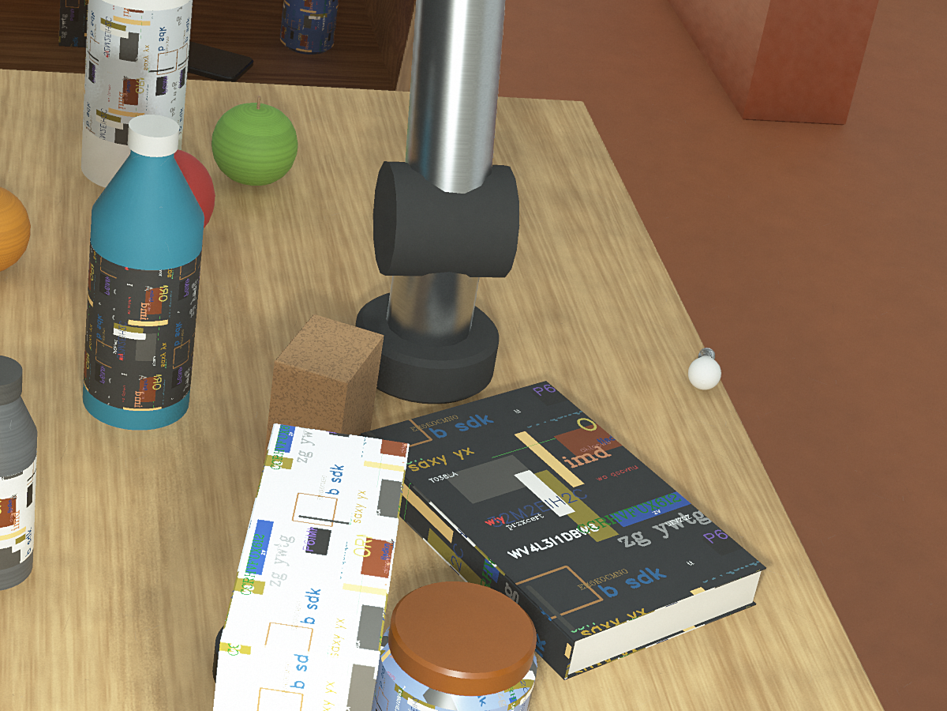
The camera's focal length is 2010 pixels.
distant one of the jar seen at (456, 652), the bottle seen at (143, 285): the bottle
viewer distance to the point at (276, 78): 2.39 metres
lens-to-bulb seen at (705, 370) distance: 1.40 metres
